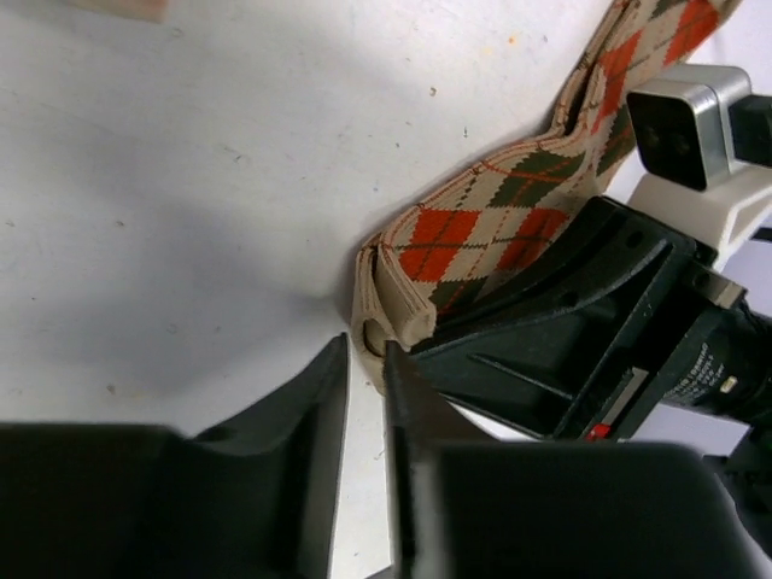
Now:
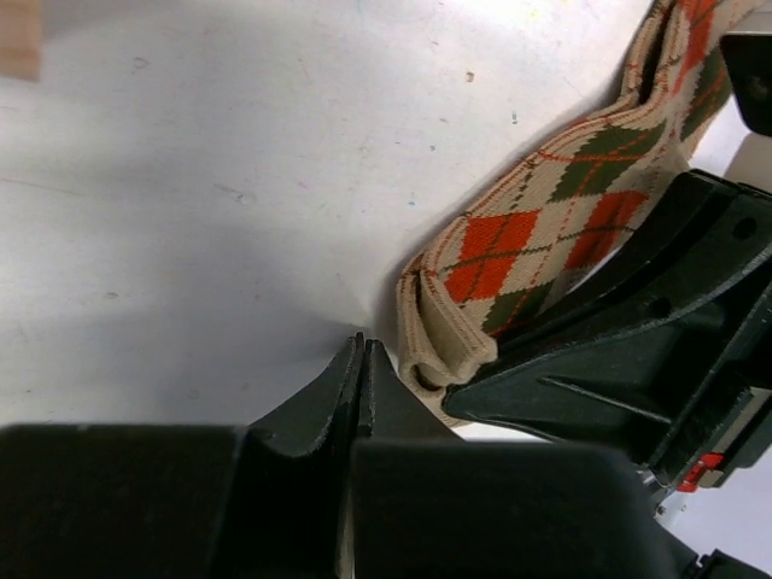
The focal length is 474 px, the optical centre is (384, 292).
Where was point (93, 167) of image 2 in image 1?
[125, 110]
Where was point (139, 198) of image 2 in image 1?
[157, 144]
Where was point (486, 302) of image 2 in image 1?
[429, 285]
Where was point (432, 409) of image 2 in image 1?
[372, 375]
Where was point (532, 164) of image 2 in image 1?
[477, 171]
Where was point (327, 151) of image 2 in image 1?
[313, 132]
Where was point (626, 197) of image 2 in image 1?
[551, 214]
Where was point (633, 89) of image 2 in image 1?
[561, 124]
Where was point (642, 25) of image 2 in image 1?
[571, 75]
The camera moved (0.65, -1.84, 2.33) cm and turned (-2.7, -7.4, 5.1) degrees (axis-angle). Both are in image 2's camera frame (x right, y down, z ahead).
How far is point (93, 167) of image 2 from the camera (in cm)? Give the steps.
Match in image 1: (125, 110)
Lens distortion: small
Corrected for the turn = (125, 110) rotated by (2.7, 7.4, -5.1) degrees = (181, 116)
Parallax in x = 181 - 93 = 88 px
Pixels from centre = 181 - 384 = -203 px
Depth = (focal length * move right - pixels from centre * move ahead) / parallax = (474 * 0.65 - (-203) * 2.33) / 88 = (308.1 - (-472.99)) / 88 = 781.09 / 88 = 8.9 cm
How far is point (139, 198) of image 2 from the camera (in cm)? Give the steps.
Match in image 1: (157, 144)
Lens distortion: small
Corrected for the turn = (157, 144) rotated by (2.7, 7.4, -5.1) degrees = (213, 145)
Parallax in x = 213 - 139 = 74 px
Pixels from centre = 213 - 384 = -171 px
Depth = (focal length * move right - pixels from centre * move ahead) / parallax = (474 * 0.65 - (-171) * 2.33) / 74 = (308.1 - (-398.43)) / 74 = 706.53 / 74 = 9.5 cm
